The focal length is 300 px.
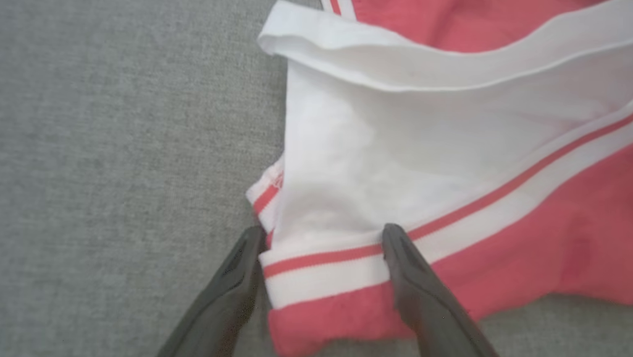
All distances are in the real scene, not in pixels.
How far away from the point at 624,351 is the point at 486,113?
0.118 meters

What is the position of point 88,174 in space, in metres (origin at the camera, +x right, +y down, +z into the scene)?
(-0.071, -0.001, 0.093)

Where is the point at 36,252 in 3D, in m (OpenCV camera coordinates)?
(-0.080, 0.021, 0.082)

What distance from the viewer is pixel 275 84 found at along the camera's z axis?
0.122m

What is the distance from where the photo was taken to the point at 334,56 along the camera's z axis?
11.5cm

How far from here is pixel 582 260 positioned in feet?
0.348

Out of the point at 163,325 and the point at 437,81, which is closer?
the point at 163,325

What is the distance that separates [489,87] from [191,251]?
0.126 metres

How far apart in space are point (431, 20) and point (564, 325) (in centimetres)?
14.1

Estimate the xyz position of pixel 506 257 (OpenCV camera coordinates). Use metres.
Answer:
(0.067, 0.028, 0.102)

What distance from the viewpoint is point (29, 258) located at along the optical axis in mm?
81

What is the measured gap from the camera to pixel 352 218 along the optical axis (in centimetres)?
10.3

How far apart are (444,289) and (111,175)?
0.104 m

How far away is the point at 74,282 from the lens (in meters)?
0.082

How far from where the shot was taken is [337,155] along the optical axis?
0.106 m

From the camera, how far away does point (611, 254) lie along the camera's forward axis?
0.106m

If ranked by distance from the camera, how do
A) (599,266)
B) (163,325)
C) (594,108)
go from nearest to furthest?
(163,325), (599,266), (594,108)

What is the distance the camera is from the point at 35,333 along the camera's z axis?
0.075m

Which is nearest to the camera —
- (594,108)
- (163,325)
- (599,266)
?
(163,325)

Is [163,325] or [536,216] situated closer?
[163,325]

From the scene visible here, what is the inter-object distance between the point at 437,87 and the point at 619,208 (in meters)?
0.096

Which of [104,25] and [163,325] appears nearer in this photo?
[163,325]

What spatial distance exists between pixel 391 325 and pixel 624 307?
116 mm
